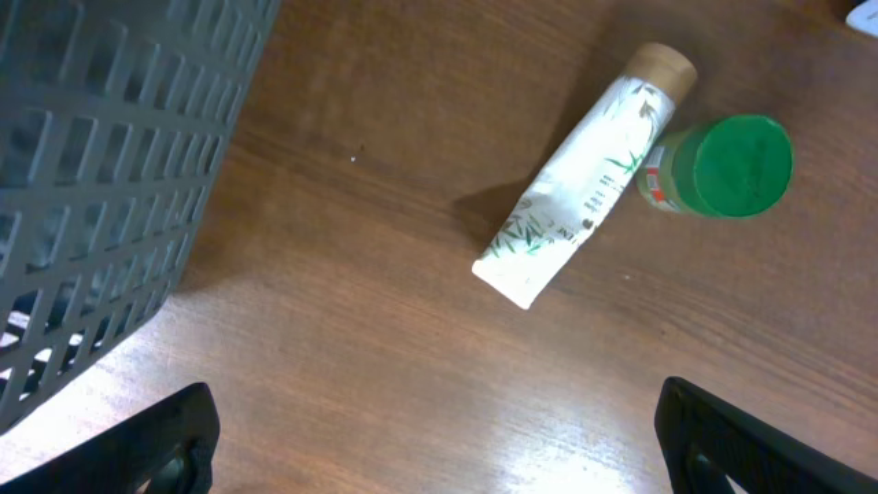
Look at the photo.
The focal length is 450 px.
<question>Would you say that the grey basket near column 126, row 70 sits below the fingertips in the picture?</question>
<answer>Nope.</answer>
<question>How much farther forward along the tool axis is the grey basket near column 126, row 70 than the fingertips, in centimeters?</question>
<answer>About 12.0 centimeters along the axis.</answer>
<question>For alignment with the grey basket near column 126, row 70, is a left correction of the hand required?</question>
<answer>Yep.</answer>
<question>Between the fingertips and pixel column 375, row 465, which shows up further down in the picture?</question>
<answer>Pixel column 375, row 465 is further down in the picture.</answer>
